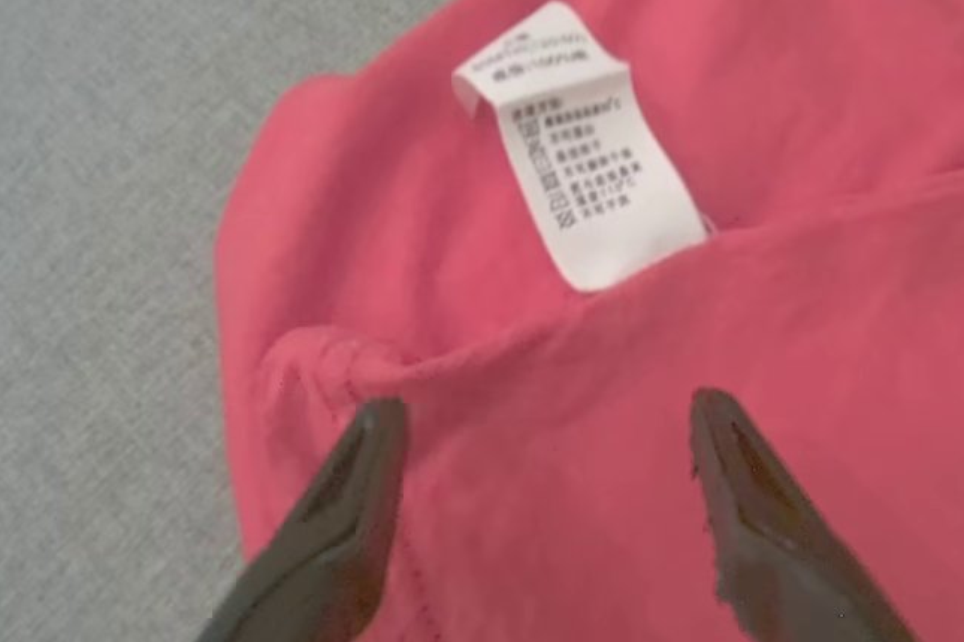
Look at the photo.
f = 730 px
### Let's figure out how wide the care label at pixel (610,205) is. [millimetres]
Roughly 24 millimetres.

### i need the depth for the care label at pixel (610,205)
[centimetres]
About 12.1 centimetres.

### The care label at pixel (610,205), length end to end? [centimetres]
I'd guess 4.7 centimetres.

